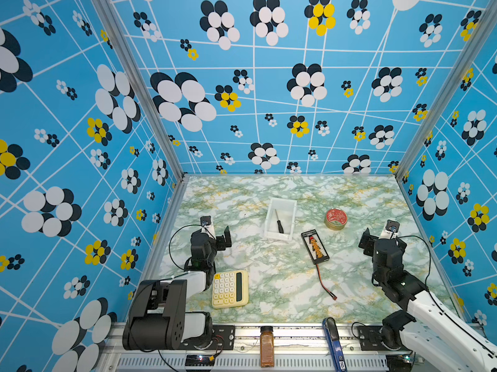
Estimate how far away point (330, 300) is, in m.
0.830
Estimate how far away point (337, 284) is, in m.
0.861
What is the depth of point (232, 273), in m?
0.867
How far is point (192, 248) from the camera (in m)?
0.682
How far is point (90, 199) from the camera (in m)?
0.675
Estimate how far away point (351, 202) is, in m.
1.107
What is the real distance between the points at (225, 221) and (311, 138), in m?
0.566
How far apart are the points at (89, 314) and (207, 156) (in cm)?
77.6
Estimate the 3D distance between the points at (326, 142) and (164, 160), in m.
0.795
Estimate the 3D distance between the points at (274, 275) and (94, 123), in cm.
78.3
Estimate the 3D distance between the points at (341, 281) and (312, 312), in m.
0.165
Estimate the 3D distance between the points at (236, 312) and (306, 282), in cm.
27.5
